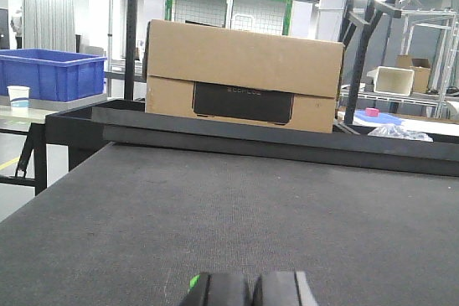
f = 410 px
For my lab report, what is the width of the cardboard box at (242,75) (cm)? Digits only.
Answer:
20.8
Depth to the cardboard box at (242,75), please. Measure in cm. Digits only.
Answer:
94.2
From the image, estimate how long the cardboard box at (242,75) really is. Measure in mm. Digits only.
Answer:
443
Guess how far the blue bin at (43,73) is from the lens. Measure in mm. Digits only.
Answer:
1369
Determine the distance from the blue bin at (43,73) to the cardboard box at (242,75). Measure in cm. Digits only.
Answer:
78.9
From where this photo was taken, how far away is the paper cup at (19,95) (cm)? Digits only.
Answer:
131.5
